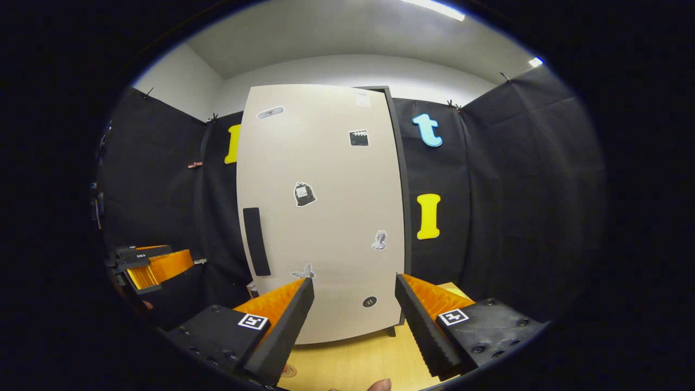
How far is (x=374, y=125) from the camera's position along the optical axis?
1.310ft

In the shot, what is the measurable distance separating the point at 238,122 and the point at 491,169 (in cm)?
156.1

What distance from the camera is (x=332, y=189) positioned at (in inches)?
13.19

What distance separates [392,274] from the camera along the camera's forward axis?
39.9 cm

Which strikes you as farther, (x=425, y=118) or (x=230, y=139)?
(x=425, y=118)

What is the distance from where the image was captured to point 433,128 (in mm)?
1036

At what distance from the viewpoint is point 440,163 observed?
1.054m

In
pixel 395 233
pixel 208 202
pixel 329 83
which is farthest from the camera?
pixel 329 83

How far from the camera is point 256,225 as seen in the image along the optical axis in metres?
0.273

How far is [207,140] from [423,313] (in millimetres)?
1138

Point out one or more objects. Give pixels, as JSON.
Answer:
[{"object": "small round coaster-like disc", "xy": [288, 371]}, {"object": "door", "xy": [325, 180]}]

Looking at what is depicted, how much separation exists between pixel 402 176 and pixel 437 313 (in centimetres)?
39.0

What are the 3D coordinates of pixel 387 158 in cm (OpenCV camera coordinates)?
(9.5, -11.5, 40.8)

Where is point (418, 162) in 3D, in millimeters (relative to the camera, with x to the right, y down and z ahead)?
(455, -276, 1036)

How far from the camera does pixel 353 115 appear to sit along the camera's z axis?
37.4cm

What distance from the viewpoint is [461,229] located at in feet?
3.512

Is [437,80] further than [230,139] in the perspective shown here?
Yes

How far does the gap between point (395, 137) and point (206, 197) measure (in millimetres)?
907
